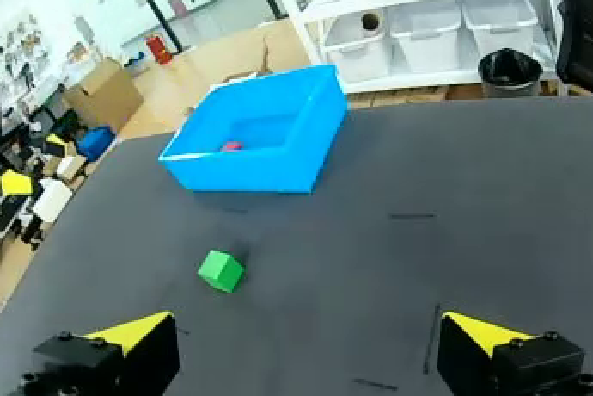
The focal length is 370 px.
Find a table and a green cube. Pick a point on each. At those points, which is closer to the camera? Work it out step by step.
Table: pixel (569, 236), depth ~ 25.7 cm
Green cube: pixel (222, 269), depth ~ 34.8 cm
Comparison: 25.7 < 34.8
Closer: table
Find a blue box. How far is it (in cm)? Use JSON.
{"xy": [243, 173], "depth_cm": 42.6}
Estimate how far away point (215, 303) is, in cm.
35.9
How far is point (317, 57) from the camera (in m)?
1.64
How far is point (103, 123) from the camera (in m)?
2.87
